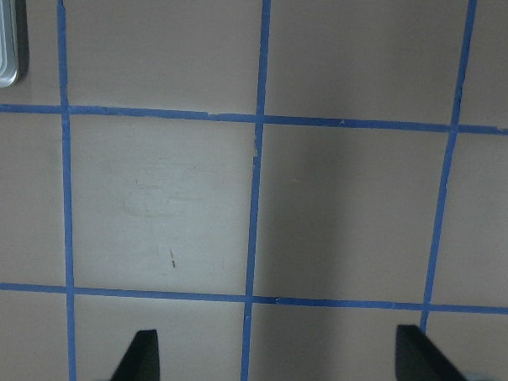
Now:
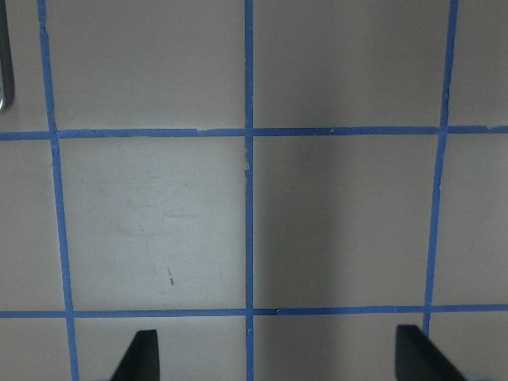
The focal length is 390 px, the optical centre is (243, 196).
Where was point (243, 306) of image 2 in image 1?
[243, 293]
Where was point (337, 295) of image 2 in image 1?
[337, 288]
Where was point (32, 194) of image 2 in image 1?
[40, 168]
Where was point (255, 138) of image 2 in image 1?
[265, 125]
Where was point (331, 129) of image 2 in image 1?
[342, 121]
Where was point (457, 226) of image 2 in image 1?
[461, 226]
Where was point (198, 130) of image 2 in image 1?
[209, 114]
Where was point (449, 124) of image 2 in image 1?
[460, 122]
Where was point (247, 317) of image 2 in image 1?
[246, 304]
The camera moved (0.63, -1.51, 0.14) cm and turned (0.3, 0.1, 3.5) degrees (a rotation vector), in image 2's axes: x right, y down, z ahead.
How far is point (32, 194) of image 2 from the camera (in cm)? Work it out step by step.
In image 1: (40, 168)
Lens distortion: small
Without the rotation = (40, 168) rotated by (-0.3, -0.1, -3.5) degrees = (38, 182)
Parallax in y = 182 - 194 = -12 px
Pixels from centre = 182 - 196 = -14 px
Depth = (focal length × move down - pixels from centre × move ahead) / parallax = (390 × (-1.51) - (-14) × 0.14) / (-12) = (-588.9 - (-1.96)) / (-12) = -586.94 / (-12) = 48.9 cm
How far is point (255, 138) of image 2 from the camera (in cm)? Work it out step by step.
In image 1: (265, 125)
Lens distortion: small
Without the rotation = (265, 125) rotated by (-0.3, -0.1, -3.5) degrees = (260, 126)
Parallax in y = 126 - 138 = -12 px
Pixels from centre = 126 - 196 = -70 px
Depth = (focal length × move down - pixels from centre × move ahead) / parallax = (390 × (-1.51) - (-70) × 0.14) / (-12) = (-588.9 - (-9.8)) / (-12) = -579.1 / (-12) = 48.3 cm
